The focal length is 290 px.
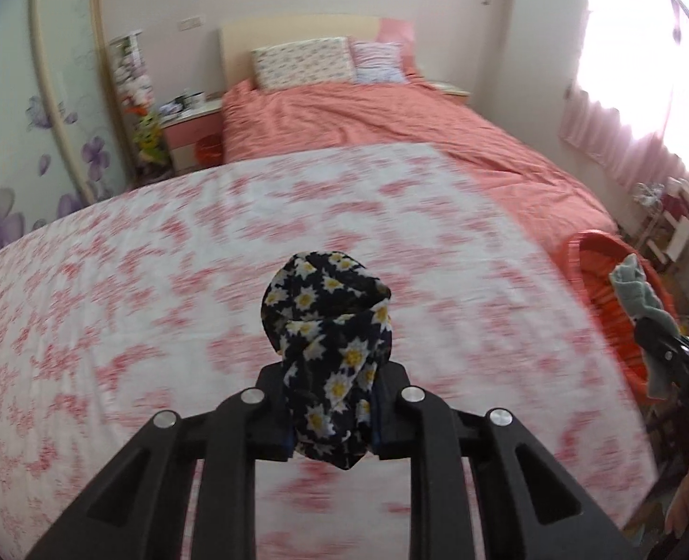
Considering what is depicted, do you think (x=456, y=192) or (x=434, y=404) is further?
(x=456, y=192)

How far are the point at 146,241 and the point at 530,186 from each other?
113.2cm

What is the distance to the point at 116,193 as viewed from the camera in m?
1.41

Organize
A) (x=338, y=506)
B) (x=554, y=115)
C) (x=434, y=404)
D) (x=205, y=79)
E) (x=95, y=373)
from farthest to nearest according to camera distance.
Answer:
(x=554, y=115) > (x=205, y=79) > (x=95, y=373) > (x=338, y=506) > (x=434, y=404)

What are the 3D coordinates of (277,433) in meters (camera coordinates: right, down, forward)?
(-0.017, 0.041, 0.067)

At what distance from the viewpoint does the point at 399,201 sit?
323 millimetres

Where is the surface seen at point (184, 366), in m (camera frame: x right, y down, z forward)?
(-0.117, 0.065, 0.185)

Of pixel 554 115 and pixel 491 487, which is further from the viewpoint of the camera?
pixel 554 115

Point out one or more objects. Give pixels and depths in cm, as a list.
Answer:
- sock (330,342): 8.0 cm

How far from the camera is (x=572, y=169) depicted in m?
1.83

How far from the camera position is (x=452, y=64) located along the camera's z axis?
2030mm

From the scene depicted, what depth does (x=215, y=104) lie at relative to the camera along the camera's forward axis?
59.04 inches

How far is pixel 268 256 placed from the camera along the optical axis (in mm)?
259

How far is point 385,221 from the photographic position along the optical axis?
29.8cm

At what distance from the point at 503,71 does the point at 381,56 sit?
1.44 metres

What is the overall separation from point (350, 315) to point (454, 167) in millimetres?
390

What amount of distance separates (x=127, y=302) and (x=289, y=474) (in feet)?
0.68

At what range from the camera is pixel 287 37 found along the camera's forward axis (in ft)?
4.72
